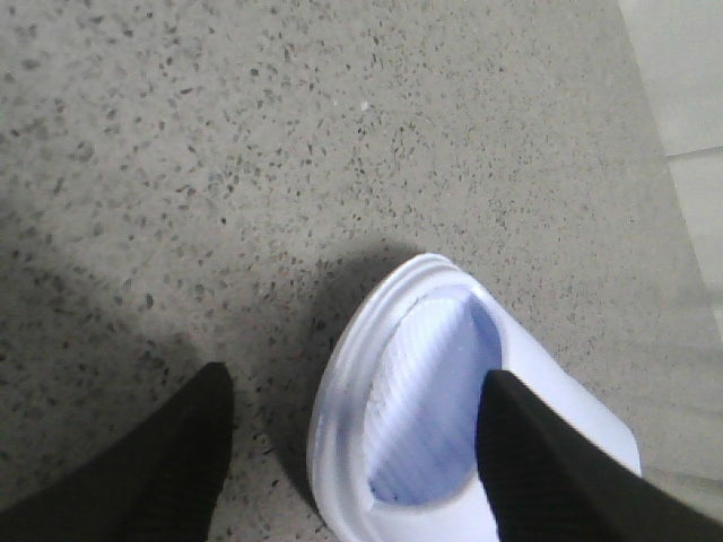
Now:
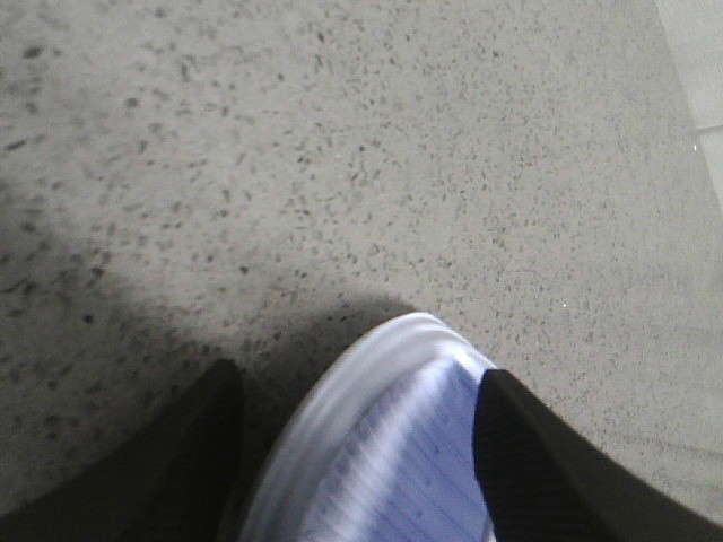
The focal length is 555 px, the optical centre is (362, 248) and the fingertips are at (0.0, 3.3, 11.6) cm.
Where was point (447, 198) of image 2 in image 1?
[462, 178]
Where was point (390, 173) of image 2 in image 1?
[420, 151]
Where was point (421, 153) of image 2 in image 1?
[444, 139]
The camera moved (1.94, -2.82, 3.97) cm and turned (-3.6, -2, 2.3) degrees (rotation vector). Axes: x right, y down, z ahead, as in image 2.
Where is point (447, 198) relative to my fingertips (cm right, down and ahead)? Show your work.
Match in image 1: (462, 178)
Lens distortion: small
Corrected for the turn = (462, 178) rotated by (3.6, 2, -2.3) degrees = (480, 137)
Disparity in y = 137 − 198 = -61 px
Pixels from centre = 137 − 248 = -111 px
Depth = (focal length × move down − pixels from centre × move ahead) ÷ disparity = (555 × (-2.82) − (-111) × 3.97) ÷ (-61) = (-1565.1 − (-440.67)) ÷ (-61) = -1124.43 ÷ (-61) = 18.4 cm
Right of the camera = (x − centre x) × depth ÷ focal length = (447 − 362) × 18.4 ÷ 555 = 2.8 cm
Down from the camera = (y − centre y) × depth ÷ focal length = (198 − 248) × 18.4 ÷ 555 = -1.7 cm
From the fingertips = (right, down, depth) − fingertips = (2.8, -1.7, 18.4) − (0.0, 3.3, 11.6) = (2.8, -5.0, 6.8) cm
Between the fingers? no
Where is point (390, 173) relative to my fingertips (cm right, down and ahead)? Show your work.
Match in image 1: (420, 151)
Lens distortion: small
Corrected for the turn = (420, 151) rotated by (3.6, 2, -2.3) degrees = (436, 111)
Disparity in y = 111 − 173 = -62 px
Pixels from centre = 111 − 248 = -137 px
Depth = (focal length × move down − pixels from centre × move ahead) ÷ disparity = (555 × (-2.82) − (-137) × 3.97) ÷ (-62) = (-1565.1 − (-543.89)) ÷ (-62) = -1021.21 ÷ (-62) = 16.5 cm
Right of the camera = (x − centre x) × depth ÷ focal length = (390 − 362) × 16.5 ÷ 555 = 0.8 cm
Down from the camera = (y − centre y) × depth ÷ focal length = (173 − 248) × 16.5 ÷ 555 = -2.2 cm
From the fingertips = (right, down, depth) − fingertips = (0.8, -2.2, 16.5) − (0.0, 3.3, 11.6) = (0.8, -5.5, 4.9) cm
Between the fingers? no
